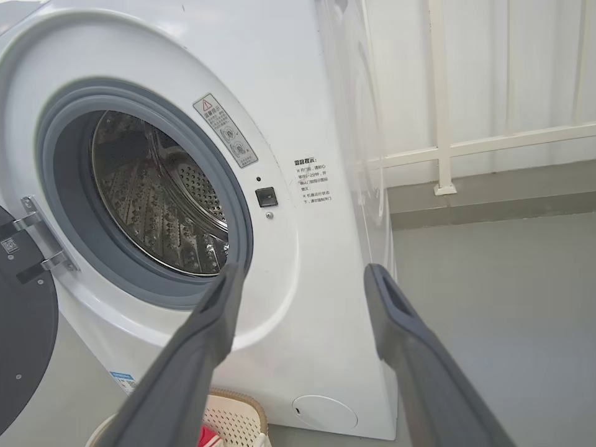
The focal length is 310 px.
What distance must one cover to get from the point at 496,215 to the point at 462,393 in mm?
936

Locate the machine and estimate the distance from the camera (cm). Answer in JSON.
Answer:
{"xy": [282, 56], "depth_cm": 22.8}

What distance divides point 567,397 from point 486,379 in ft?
0.36

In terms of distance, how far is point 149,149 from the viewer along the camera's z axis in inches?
24.90

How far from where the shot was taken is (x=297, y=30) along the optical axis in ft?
0.71

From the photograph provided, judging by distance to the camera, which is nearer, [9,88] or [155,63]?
[155,63]

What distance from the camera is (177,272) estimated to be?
1.646ft

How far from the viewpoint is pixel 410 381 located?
0.07m

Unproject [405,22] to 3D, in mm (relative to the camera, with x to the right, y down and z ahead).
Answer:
(268, -502, 749)

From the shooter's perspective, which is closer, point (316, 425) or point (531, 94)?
point (316, 425)

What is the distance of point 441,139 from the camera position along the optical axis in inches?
33.78

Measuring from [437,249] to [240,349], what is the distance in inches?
24.01

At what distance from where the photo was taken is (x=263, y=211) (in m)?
0.32

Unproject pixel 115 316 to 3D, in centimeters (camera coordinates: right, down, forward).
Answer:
(-29.2, 14.9, 48.1)

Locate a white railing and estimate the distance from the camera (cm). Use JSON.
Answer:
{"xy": [442, 93], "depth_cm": 79.8}

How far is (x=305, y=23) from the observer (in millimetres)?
213

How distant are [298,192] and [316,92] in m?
0.09

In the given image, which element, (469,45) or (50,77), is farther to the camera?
(469,45)

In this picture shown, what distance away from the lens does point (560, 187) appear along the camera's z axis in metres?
0.80
